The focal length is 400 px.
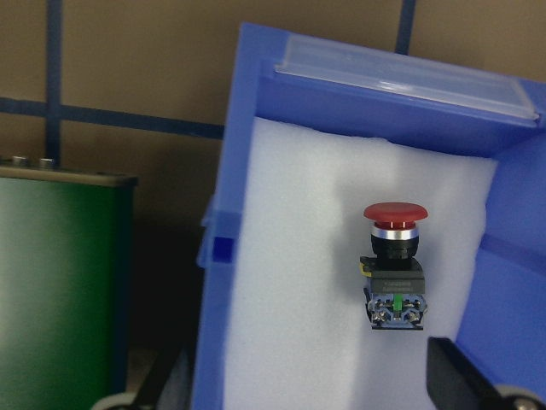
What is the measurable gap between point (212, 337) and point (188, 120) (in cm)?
16.0

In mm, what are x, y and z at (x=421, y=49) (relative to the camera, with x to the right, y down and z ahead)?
(104, -110, 281)

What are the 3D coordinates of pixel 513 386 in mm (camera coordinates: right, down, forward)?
(148, 113, 245)

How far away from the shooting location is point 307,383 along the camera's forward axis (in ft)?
0.940

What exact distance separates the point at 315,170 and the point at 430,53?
11.8 cm

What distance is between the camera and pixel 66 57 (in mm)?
260

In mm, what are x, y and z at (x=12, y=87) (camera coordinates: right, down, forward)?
(-172, -77, 259)

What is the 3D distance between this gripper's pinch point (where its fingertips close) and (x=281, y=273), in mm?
116

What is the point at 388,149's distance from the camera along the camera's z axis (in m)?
0.276

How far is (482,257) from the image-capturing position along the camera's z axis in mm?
285

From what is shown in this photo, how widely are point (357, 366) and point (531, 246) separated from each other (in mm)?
144

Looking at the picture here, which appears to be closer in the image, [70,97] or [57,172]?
[57,172]

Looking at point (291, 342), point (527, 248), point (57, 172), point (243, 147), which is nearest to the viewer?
point (243, 147)

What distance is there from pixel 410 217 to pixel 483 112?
7.5 centimetres

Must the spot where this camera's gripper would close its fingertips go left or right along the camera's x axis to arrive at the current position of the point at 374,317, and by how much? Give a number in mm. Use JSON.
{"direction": "right", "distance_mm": 55}

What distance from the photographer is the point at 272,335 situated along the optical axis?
0.279 metres

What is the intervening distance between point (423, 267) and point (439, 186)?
0.198 ft

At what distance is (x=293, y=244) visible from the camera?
0.905 ft

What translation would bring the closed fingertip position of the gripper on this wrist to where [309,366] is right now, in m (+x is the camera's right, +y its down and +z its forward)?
(0.013, 0.058, 0.125)

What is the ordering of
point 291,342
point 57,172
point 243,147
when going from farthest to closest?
point 291,342 > point 57,172 > point 243,147

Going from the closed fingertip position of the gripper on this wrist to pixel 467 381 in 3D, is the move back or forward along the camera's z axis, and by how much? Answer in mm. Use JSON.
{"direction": "back", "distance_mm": 46}

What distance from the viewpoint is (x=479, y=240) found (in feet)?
0.954

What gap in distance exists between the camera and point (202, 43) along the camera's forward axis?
26.5 centimetres

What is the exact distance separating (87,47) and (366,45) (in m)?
0.188

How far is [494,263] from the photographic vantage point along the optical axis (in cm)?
27.3

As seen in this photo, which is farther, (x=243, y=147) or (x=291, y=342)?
(x=291, y=342)

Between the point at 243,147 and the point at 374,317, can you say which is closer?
the point at 243,147
